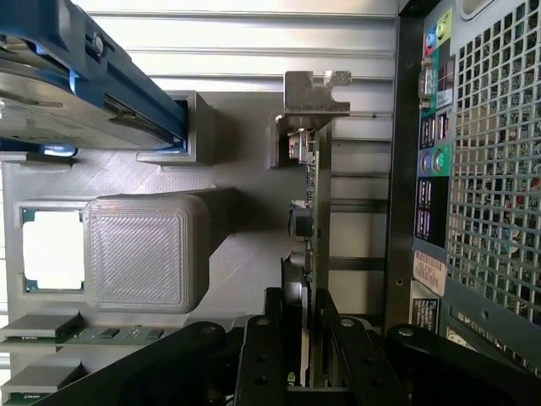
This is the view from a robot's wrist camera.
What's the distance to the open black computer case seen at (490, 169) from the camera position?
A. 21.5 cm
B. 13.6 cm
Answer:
B
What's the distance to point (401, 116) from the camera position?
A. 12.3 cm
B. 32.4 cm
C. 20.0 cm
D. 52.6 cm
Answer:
C
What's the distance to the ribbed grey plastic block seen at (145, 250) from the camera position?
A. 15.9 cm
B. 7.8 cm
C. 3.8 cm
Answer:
B
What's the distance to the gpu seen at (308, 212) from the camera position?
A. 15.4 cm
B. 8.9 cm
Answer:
A
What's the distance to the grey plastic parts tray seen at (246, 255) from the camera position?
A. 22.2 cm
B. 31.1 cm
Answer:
A
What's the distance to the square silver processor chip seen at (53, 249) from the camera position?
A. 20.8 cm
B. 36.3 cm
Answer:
A
